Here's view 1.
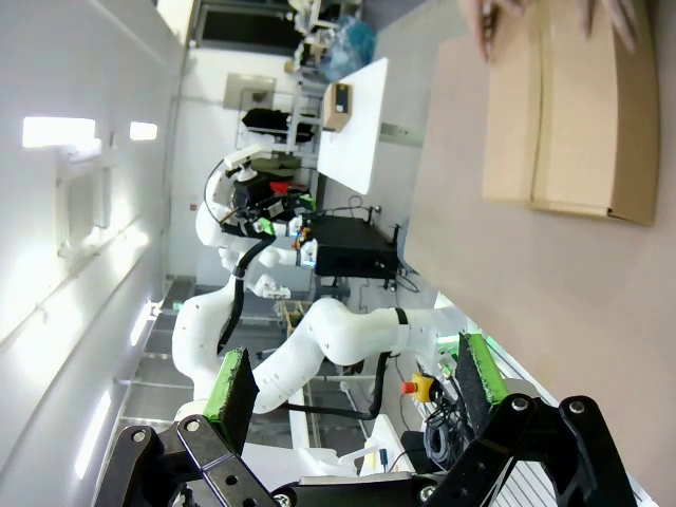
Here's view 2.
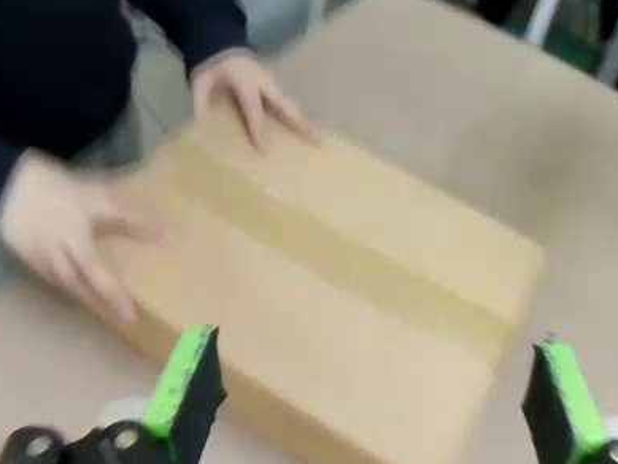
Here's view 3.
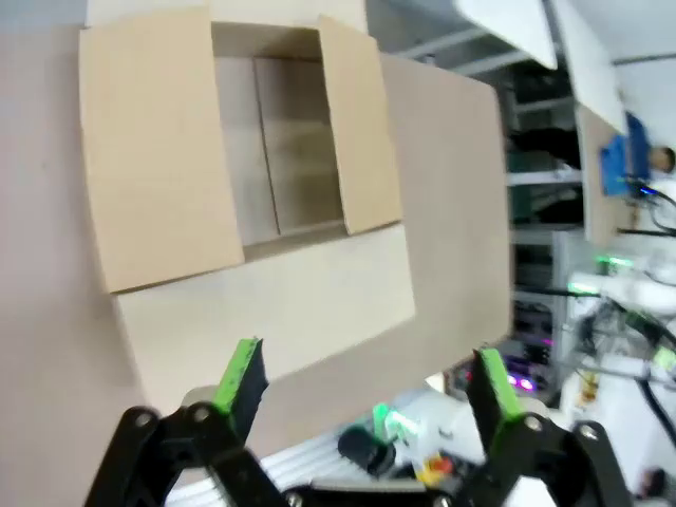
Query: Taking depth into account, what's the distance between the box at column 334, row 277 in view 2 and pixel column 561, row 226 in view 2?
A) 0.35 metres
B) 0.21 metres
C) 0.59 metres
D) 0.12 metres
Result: A
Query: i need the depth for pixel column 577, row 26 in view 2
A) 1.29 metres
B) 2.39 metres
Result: B
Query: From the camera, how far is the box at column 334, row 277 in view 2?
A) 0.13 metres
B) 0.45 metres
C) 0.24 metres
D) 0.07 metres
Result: B
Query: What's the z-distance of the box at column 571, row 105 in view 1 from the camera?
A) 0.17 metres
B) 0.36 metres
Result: B
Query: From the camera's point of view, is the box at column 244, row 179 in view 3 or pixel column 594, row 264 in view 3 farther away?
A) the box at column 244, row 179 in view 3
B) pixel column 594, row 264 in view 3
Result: B
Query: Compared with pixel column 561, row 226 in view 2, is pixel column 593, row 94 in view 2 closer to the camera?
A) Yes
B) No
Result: B
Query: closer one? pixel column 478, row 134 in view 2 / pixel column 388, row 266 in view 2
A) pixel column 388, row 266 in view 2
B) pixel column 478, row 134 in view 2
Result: A
